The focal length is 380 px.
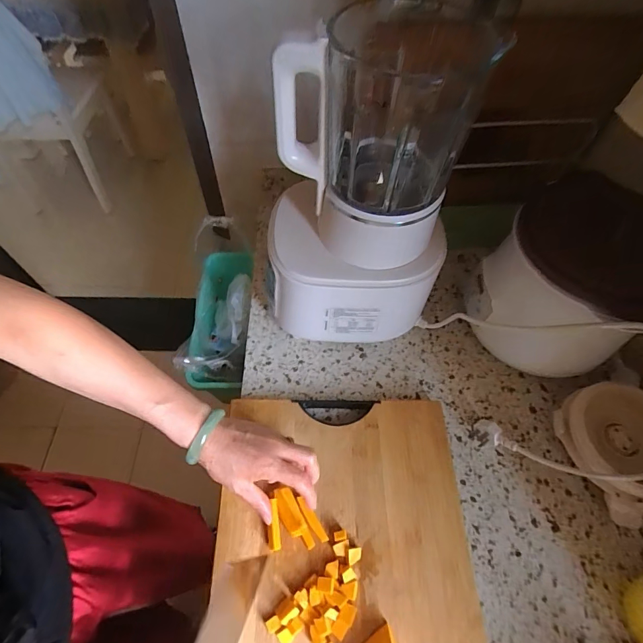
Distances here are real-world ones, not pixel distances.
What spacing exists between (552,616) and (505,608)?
5.0 centimetres

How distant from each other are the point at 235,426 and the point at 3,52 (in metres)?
1.523

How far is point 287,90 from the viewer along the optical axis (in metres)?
0.356

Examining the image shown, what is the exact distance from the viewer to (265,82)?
60.3 centimetres

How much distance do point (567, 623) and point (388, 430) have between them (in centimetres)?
27.4

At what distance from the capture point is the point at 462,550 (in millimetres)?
449

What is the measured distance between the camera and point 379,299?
0.490 metres

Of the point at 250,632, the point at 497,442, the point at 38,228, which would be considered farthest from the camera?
the point at 38,228

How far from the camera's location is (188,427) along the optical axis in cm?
39.5

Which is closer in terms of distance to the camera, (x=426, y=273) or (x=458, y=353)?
(x=426, y=273)

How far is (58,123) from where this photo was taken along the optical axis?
4.838 feet

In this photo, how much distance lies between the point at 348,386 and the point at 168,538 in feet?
1.320

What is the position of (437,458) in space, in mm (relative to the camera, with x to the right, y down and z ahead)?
(151, 179, 507)

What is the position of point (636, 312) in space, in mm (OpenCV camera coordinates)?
(326, -10, 412)

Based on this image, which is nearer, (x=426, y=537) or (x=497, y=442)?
(x=426, y=537)

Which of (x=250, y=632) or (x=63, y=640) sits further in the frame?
(x=250, y=632)

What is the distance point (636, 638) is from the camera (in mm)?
424

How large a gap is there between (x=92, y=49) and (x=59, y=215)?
0.814 meters

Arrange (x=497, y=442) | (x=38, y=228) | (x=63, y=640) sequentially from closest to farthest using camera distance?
(x=63, y=640) → (x=497, y=442) → (x=38, y=228)

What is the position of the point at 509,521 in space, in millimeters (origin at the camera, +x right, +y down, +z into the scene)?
(233, 249, 486)

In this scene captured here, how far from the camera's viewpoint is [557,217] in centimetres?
48.5

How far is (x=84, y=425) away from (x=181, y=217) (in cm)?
122.7

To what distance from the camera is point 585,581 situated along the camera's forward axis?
0.458 metres
